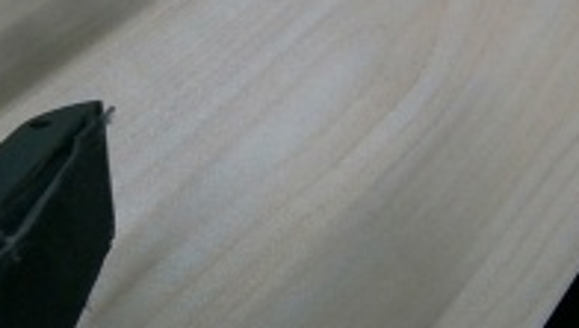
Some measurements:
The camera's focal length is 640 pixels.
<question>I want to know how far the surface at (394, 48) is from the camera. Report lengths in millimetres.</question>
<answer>approx. 143 mm</answer>
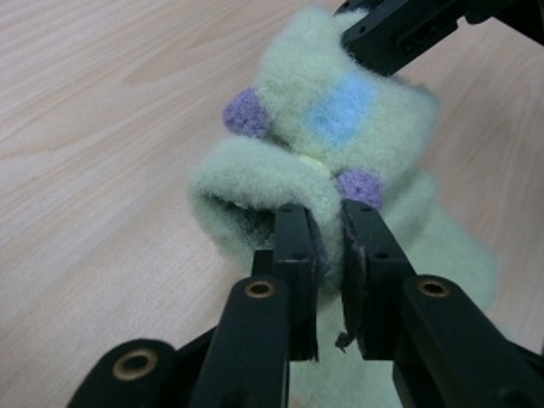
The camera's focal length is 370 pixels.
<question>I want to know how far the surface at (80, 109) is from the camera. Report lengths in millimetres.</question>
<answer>approx. 198 mm</answer>
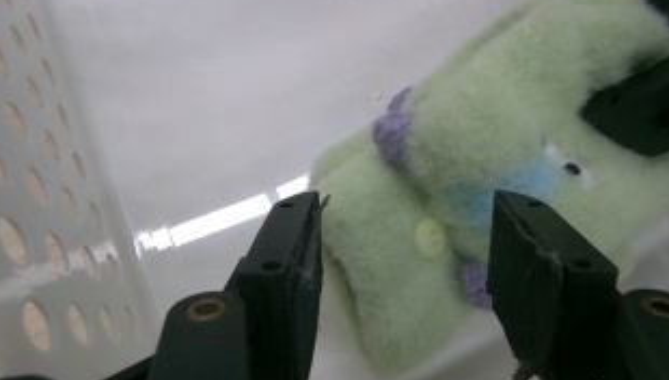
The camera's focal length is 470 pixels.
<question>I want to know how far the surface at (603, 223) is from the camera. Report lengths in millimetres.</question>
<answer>approx. 108 mm</answer>
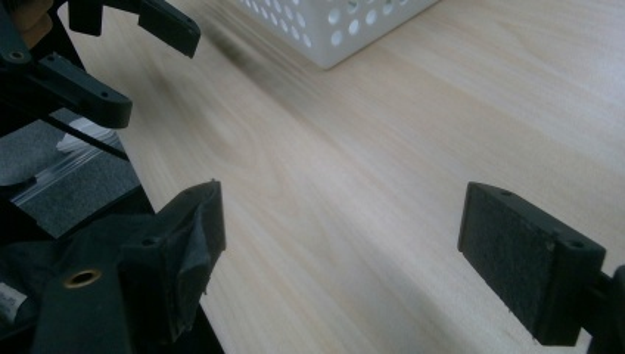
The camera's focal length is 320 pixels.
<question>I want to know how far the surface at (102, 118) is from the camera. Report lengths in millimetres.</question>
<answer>approx. 160 mm</answer>
